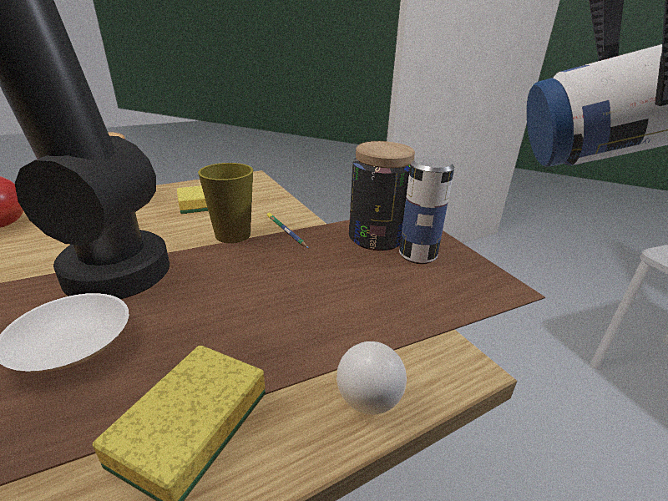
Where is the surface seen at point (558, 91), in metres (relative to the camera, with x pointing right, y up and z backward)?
(0.175, 0.124, -0.303)

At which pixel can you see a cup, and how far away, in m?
[229,199], 0.518 m

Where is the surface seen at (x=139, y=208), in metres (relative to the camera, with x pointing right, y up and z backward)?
(-0.229, 0.050, -0.458)

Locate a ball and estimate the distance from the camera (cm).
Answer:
(371, 377), 29.1 cm

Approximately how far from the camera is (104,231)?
15.79 inches

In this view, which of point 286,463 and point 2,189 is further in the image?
point 2,189

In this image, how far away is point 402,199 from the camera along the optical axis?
0.52 metres

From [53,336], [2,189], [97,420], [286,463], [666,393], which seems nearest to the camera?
[286,463]

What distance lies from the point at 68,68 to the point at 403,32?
129.7cm

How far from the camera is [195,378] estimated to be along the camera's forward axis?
309mm

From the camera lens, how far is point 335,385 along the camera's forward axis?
1.133 feet

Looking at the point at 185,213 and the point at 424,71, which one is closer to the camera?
the point at 185,213

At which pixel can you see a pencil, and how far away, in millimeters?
(287, 230), 586 millimeters

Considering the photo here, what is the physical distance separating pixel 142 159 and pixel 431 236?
35.9 cm

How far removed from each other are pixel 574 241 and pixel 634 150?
7.181 feet

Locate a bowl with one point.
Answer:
[63, 332]

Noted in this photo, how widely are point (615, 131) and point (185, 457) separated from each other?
38.6 cm

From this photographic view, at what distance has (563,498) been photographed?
97.7 centimetres

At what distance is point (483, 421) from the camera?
1165 millimetres

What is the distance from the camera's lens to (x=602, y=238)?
224.4 centimetres

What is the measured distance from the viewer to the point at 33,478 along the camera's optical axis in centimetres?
26.7
